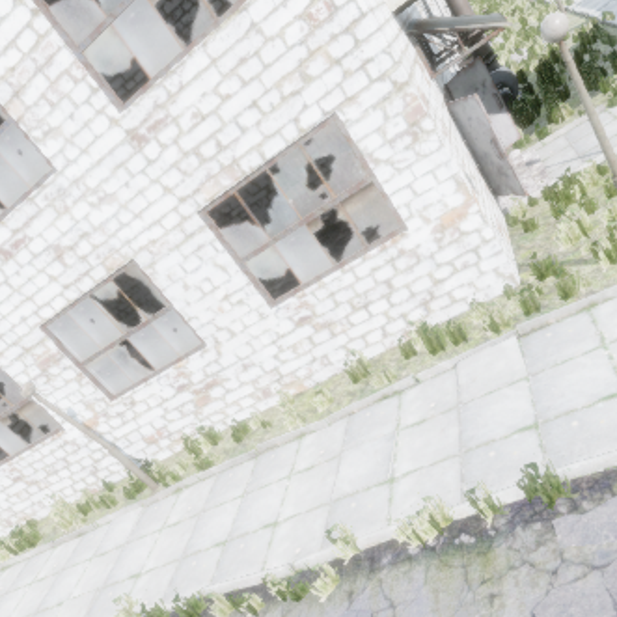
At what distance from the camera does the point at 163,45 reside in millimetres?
18503

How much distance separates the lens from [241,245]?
20959 millimetres

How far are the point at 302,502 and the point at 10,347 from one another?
7690 millimetres

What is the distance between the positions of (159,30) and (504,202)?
37.7 feet

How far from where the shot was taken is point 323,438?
382 inches

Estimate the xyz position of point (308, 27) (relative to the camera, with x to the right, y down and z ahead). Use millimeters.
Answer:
(17, -3849, 8848)

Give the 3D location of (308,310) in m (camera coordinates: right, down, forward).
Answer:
(0.02, 0.09, 10.92)

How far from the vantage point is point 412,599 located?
5830mm

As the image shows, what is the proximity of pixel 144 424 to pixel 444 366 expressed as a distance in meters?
7.11

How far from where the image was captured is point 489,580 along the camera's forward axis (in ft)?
17.9

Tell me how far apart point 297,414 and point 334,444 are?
1.39 m

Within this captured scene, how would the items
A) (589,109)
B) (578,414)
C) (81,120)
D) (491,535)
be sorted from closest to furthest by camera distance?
(491,535)
(578,414)
(589,109)
(81,120)

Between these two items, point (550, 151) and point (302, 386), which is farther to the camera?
point (550, 151)

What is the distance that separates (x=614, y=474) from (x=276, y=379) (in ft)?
23.4

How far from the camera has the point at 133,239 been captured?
10917 millimetres

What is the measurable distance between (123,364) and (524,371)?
1330 cm

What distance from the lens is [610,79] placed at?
582 inches

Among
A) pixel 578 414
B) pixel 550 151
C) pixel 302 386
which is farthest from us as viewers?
pixel 550 151

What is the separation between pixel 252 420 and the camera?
11.6 meters

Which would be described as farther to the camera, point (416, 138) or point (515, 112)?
point (515, 112)

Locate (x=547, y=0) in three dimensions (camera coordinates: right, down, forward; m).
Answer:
(12.60, -15.89, 33.26)

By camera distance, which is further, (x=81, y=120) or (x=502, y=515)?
(x=81, y=120)

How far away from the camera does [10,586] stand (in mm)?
12804
